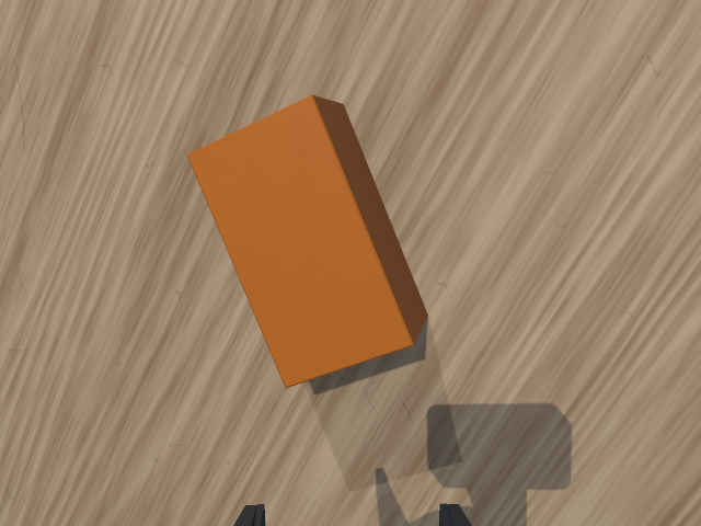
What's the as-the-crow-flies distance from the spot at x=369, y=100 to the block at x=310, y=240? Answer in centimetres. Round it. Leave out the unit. 7
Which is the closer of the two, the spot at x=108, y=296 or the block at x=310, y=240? block at x=310, y=240
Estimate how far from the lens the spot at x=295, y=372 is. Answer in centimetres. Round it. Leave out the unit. 25
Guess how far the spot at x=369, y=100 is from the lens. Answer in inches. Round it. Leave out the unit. 11
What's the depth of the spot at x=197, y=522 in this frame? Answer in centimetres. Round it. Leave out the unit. 33
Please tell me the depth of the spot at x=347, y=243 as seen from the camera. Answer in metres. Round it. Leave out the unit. 0.24
